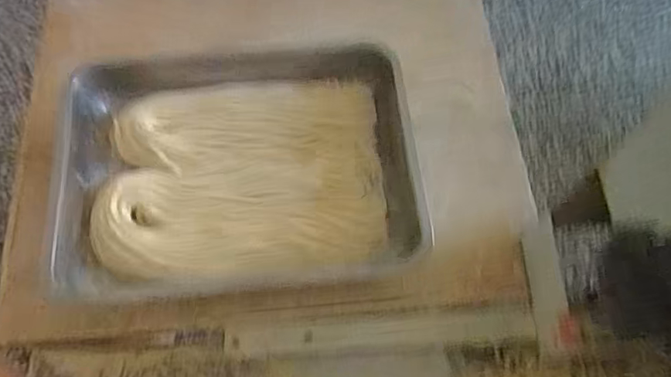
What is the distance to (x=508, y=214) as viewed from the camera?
61.8 cm

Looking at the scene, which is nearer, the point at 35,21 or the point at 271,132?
the point at 271,132

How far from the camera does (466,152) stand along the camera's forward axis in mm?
654

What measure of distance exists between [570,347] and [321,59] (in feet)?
1.446

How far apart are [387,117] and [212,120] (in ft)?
0.692

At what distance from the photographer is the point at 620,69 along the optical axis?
1.560m

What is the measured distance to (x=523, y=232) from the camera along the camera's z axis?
610 mm

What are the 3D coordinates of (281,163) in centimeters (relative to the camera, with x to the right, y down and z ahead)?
(-6.3, -2.9, 59.9)

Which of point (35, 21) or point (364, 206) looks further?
point (35, 21)

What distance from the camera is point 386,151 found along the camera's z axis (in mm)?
610

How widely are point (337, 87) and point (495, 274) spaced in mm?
290

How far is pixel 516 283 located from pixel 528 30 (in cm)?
120.8

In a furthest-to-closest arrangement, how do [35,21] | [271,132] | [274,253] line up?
1. [35,21]
2. [271,132]
3. [274,253]

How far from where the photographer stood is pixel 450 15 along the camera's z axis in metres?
0.745

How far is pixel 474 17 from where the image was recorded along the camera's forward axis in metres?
0.723

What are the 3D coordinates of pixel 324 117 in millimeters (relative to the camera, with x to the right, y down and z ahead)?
(-13, -86, 619)

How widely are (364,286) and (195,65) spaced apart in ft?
1.099

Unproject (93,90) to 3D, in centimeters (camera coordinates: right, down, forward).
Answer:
(-29.2, -11.9, 62.3)

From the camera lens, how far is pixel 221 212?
574 millimetres

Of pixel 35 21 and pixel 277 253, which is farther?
pixel 35 21

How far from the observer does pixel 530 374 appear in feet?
1.878

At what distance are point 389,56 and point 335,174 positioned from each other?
0.514ft

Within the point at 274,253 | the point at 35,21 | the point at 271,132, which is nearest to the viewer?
the point at 274,253
